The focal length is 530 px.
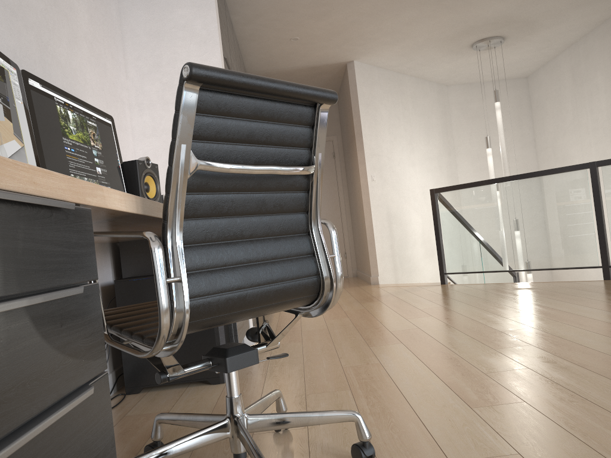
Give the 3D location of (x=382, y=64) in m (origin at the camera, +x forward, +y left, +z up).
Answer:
(6.63, -0.97, 2.06)

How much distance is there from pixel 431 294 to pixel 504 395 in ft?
9.76

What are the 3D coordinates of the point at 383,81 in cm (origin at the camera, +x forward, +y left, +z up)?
(677, -100, 188)

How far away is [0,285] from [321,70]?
635 cm

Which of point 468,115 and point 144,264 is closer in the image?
point 144,264

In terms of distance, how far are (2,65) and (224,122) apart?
882 millimetres

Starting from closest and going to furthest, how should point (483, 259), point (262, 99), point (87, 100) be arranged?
point (262, 99) < point (87, 100) < point (483, 259)

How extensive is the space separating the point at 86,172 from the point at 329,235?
5.95 meters

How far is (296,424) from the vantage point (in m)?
1.39

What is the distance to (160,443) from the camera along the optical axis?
159cm

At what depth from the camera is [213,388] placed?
92.8 inches

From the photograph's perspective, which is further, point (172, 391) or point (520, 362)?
point (172, 391)

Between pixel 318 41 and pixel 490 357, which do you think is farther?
pixel 318 41

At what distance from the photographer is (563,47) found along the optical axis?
6.75m

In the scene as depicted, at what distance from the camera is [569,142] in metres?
7.02

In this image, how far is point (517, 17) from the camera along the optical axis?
5570 mm

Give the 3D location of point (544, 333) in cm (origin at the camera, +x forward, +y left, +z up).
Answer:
(271, -122, -54)

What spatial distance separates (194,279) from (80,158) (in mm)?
1136

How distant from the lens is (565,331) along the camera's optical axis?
106 inches

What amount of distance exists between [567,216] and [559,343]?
2.53 meters

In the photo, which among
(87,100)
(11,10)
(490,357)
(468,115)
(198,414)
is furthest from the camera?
(468,115)

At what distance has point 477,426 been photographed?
157cm

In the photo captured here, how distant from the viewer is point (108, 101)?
2.92 metres
